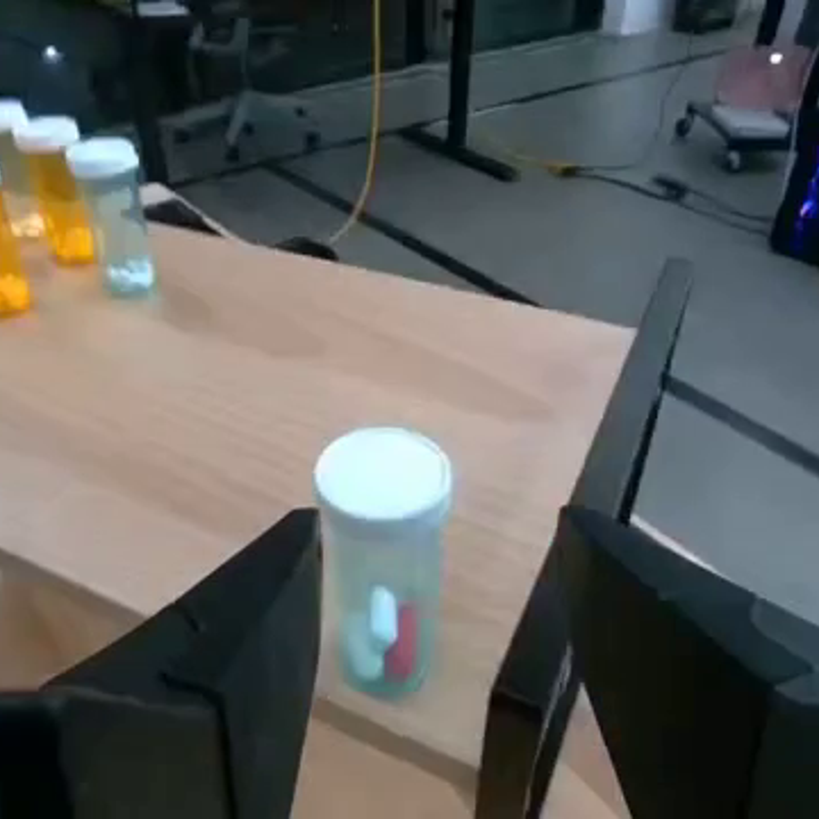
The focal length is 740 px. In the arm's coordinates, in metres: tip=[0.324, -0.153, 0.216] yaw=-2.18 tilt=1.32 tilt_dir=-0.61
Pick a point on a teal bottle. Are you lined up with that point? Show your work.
Teal bottle: at (383, 558)
Spot straight below the gripper: (439, 797)
Error right in the picture ≈ -0.011 m
Error up in the picture ≈ 0.021 m
Picture right, in the arm's axes = (cos(yaw), sin(yaw)) = (cos(-2.18), sin(-2.18)) = (-0.572, -0.820)
Picture up, in the arm's axes = (-sin(yaw), cos(yaw)) = (0.820, -0.572)
Move = error right * picture right + error up * picture up = -0.011 * (-0.572, -0.820) + 0.021 * (0.820, -0.572) = (0.024, -0.003) m
Target = tip + move = (0.324, -0.153) + (0.024, -0.003) = (0.348, -0.156) m
Length of the move = sqrt(0.024^2 + (-0.003)^2) = 0.024 m
Lined up (within 0.02 m)? 0.024 >= 0.02, so no
